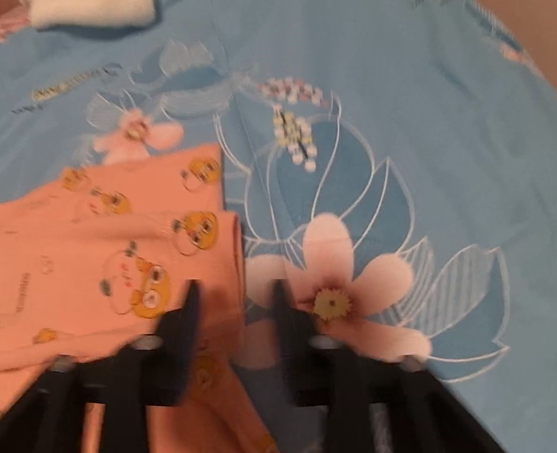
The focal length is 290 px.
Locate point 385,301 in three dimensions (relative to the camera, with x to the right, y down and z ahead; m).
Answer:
(0.059, 0.041, 0.148)

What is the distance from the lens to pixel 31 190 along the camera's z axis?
19.6cm

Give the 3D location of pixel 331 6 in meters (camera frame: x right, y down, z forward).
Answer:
(0.077, -0.274, 0.285)

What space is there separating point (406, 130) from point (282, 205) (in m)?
0.123

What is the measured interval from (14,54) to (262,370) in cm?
59.8

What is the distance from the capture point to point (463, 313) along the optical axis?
140mm

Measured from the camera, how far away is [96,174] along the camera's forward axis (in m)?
0.189

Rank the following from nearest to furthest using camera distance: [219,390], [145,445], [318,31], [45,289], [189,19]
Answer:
[145,445] → [219,390] → [45,289] → [318,31] → [189,19]

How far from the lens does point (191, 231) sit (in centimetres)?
14.9

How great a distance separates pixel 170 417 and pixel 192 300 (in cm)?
7.8

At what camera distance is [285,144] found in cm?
19.7

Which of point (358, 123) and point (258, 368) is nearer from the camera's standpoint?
point (258, 368)

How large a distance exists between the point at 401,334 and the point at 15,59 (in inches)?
24.93

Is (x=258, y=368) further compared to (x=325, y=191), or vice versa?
(x=325, y=191)

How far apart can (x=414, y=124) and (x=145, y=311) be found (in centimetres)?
23.5

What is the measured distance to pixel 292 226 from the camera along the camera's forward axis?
0.170 meters

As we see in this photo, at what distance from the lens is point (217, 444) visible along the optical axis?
110 millimetres

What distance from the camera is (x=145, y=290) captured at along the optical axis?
0.145 m

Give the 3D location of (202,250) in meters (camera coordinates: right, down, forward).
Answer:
(-0.039, 0.013, 0.147)

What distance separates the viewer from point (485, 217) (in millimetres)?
169

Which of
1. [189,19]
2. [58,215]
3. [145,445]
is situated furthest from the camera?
[189,19]

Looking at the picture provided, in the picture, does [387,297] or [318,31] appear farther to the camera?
[318,31]

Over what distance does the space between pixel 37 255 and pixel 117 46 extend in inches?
12.72
